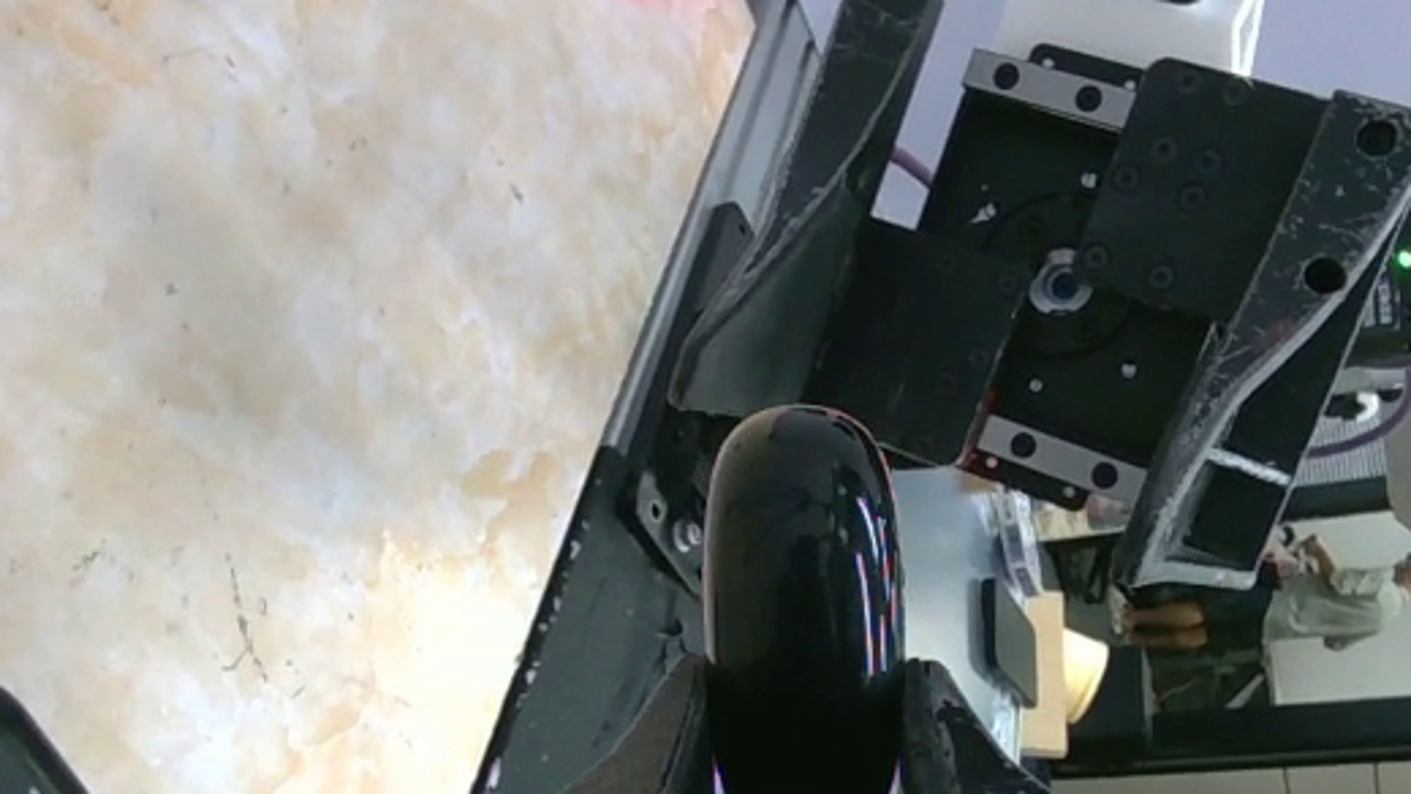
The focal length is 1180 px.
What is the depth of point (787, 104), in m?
0.676
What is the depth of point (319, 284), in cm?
32.1
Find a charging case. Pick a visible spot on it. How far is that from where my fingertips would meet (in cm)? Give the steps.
Where the fingertips would meet: pixel (813, 689), depth ~ 14.9 cm
Charging case: pixel (806, 596), depth ~ 12.9 cm
Ahead = object depth - fingertip depth = 12.9 - 14.9 = -2.0 cm
Right of the fingertips ~ -0.1 cm
Down from the fingertips ~ -1.3 cm
Straight-line distance = sqrt(ahead**2 + right**2 + down**2) = sqrt((-2.0)**2 + (-0.1)**2 + (-1.3)**2) = 2.4 cm
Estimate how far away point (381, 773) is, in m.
0.321
